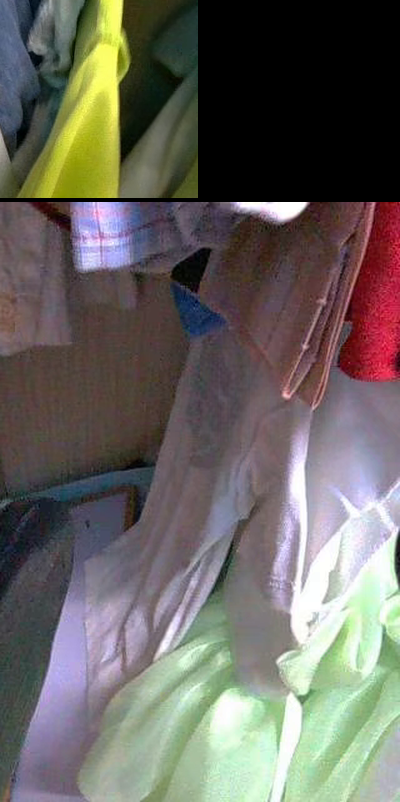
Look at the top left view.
please estimate depth for the yellow-green strap at 83,157
Use inches.
=> 4.9 inches
depth from camera for point 84,95
Use inches.
=> 5.1 inches
How far back is point 187,170 relative to point 5,174, as seen by the camera? Use inches.
=> 9.7 inches
How much distance lies between point 35,45 and point 5,174, point to point? Use inches.
=> 2.3 inches
Which lies at a shorter distance from the camera: point 166,163 or point 51,33?
=> point 51,33
Compute the depth of point 35,45 in camera coordinates. Use inches.
=> 6.5 inches
